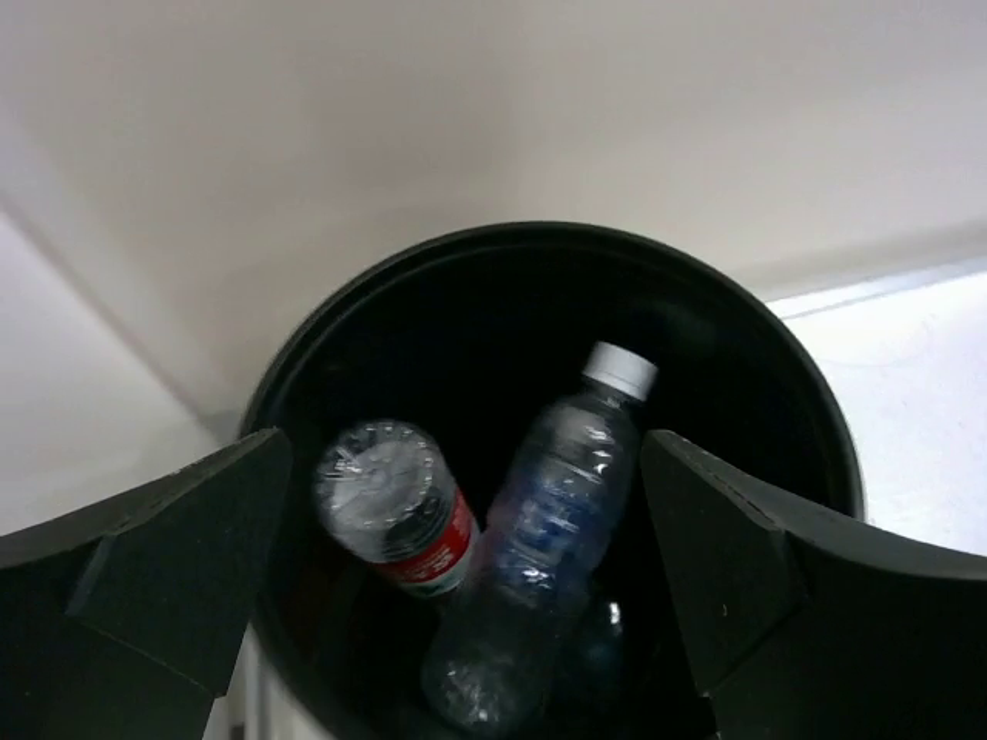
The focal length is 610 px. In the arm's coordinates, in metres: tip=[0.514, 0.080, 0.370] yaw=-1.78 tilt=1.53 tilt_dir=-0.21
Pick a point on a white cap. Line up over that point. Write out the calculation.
White cap: pixel (620, 372)
Where the gripper would land: (520, 630)
Offset right in the picture ≈ 0.060 m
Offset up in the picture ≈ 0.117 m
Picture right, in the arm's axes = (cos(yaw), sin(yaw)) = (cos(-1.78), sin(-1.78)) = (-0.208, -0.978)
Picture up, in the arm's axes = (-sin(yaw), cos(yaw)) = (0.978, -0.208)
Move = offset right * picture right + offset up * picture up = 0.060 * (-0.208, -0.978) + 0.117 * (0.978, -0.208) = (0.102, -0.083) m
Target = tip + move = (0.514, 0.080) + (0.102, -0.083) = (0.616, -0.003) m
Distance to move = sqrt(0.102^2 + (-0.083)^2) = 0.132 m
Lined up already (within 0.02 m)? 0.132 >= 0.02, so no
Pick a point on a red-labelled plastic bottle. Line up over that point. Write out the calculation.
Red-labelled plastic bottle: pixel (398, 512)
Where the gripper would land: (520, 630)
Offset right in the picture ≈ -0.052 m
Offset up in the picture ≈ 0.042 m
Picture right, in the arm's axes = (cos(yaw), sin(yaw)) = (cos(-1.78), sin(-1.78)) = (-0.208, -0.978)
Picture up, in the arm's axes = (-sin(yaw), cos(yaw)) = (0.978, -0.208)
Move = offset right * picture right + offset up * picture up = -0.052 * (-0.208, -0.978) + 0.042 * (0.978, -0.208) = (0.052, 0.042) m
Target = tip + move = (0.514, 0.080) + (0.052, 0.042) = (0.566, 0.122) m
Distance to move = sqrt(0.052^2 + 0.042^2) = 0.067 m
Lined up already (within 0.02 m)? 0.067 >= 0.02, so no
